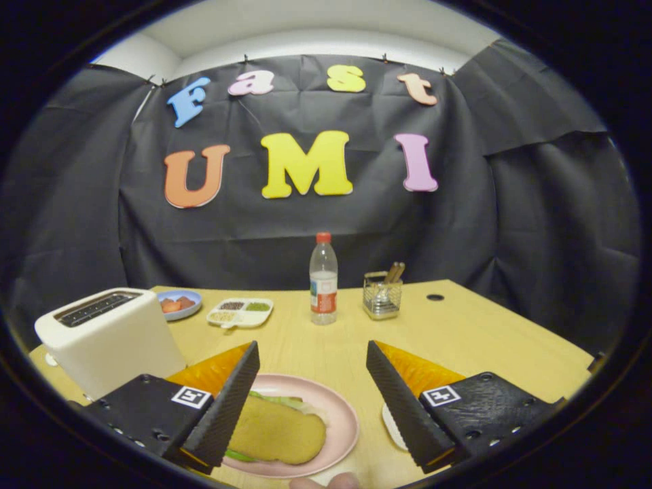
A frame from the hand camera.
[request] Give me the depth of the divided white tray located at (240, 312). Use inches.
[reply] About 20.4 inches from the camera.
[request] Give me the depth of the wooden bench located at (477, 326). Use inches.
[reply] About 15.2 inches from the camera.
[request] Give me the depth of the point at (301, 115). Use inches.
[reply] About 31.9 inches from the camera.
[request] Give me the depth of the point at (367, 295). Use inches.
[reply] About 21.1 inches from the camera.
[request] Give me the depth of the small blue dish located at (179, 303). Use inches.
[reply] About 20.6 inches from the camera.
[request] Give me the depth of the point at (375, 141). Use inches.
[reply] About 33.6 inches from the camera.
